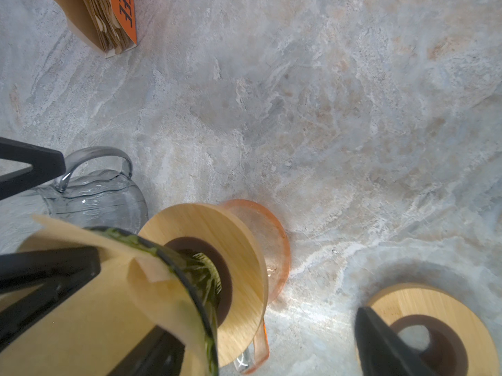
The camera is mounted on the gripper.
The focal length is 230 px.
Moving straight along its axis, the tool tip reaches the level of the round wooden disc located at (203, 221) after 2.4 in.
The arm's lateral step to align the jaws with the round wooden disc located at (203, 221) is 1.7 in to the left.
